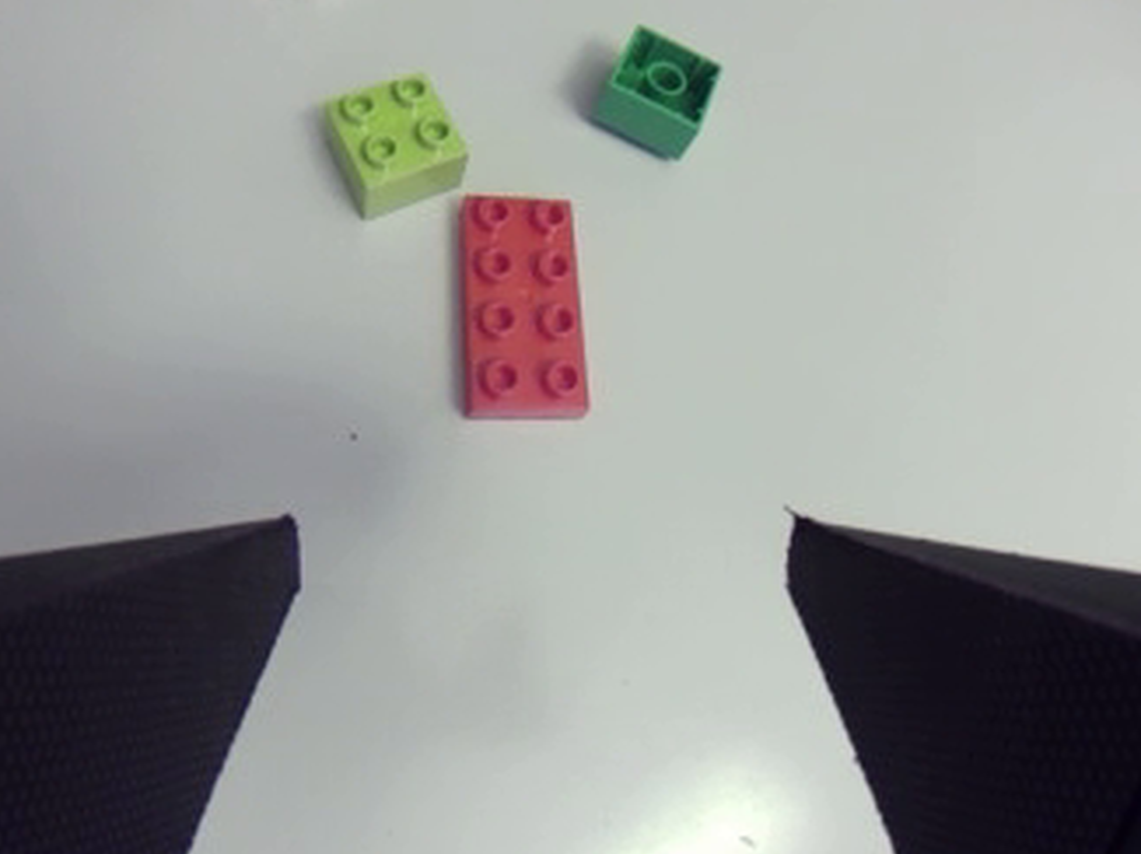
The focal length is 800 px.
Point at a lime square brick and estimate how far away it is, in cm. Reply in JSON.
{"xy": [400, 152], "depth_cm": 21.1}
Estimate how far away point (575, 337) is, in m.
0.21
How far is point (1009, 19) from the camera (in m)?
0.35
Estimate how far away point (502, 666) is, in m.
0.19
